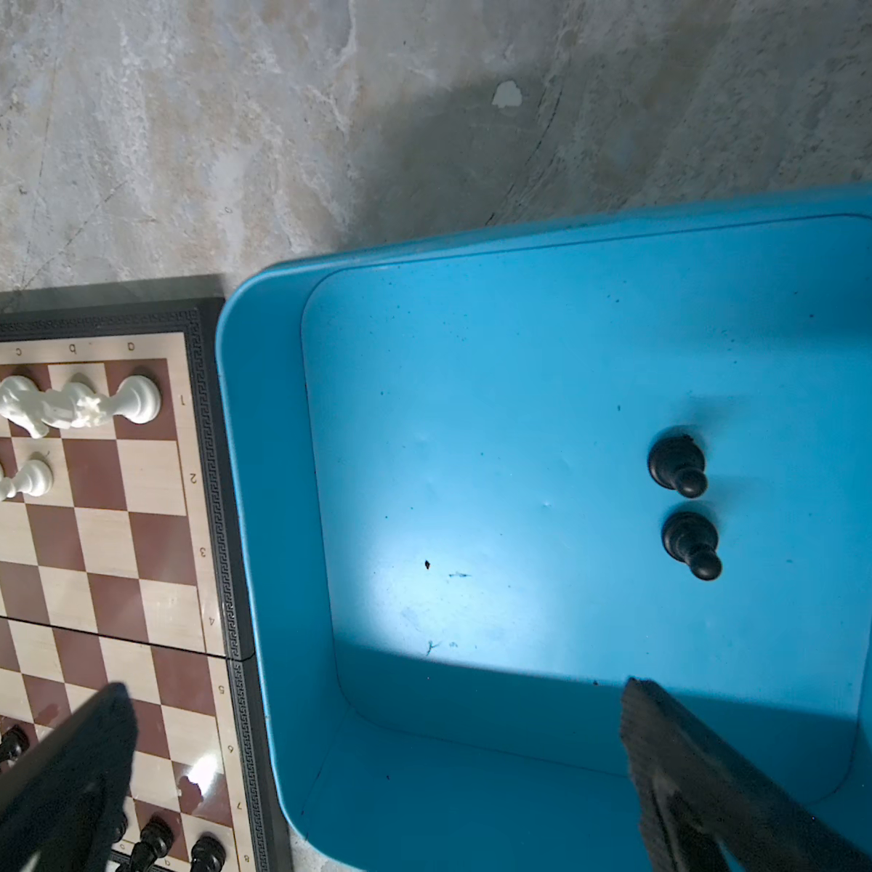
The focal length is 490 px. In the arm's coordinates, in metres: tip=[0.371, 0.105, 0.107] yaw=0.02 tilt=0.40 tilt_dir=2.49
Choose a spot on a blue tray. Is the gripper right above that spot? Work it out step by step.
Blue tray: pixel (488, 453)
Where the gripper would land: (451, 513)
Gap right in the picture: about 0.013 m
Gap up in the picture: about 0.023 m
Picture right, in the arm's axes = (cos(yaw), sin(yaw)) = (cos(0.02), sin(0.02)) = (1.000, 0.020)
Picture up, in the arm's axes = (-sin(yaw), cos(yaw)) = (-0.020, 1.000)
Move = gap right * picture right + gap up * picture up = 0.013 * (1.000, 0.020) + 0.023 * (-0.020, 1.000) = (0.013, 0.023) m
New position = tip + move = (0.371, 0.105) + (0.013, 0.023) = (0.384, 0.128) m
Length of the move = sqrt(0.013^2 + 0.023^2) = 0.026 m
Lined up (within 0.02 m)? 0.026 >= 0.02, so no
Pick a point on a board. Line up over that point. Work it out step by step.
Board: pixel (51, 543)
Where the gripper would land: (451, 513)
Gap right in the picture: about -0.191 m
Gap up in the picture: about -0.033 m
Picture right, in the arm's axes = (cos(yaw), sin(yaw)) = (cos(0.02), sin(0.02)) = (1.000, 0.020)
Picture up, in the arm's axes = (-sin(yaw), cos(yaw)) = (-0.020, 1.000)
Move = gap right * picture right + gap up * picture up = -0.191 * (1.000, 0.020) + (-0.033) * (-0.020, 1.000) = (-0.190, -0.037) m
New position = tip + move = (0.371, 0.105) + (-0.190, -0.037) = (0.181, 0.068) m
Length of the move = sqrt((-0.190)^2 + (-0.037)^2) = 0.194 m
Lined up to begin with (within 0.02 m)? 0.194 >= 0.02, so no
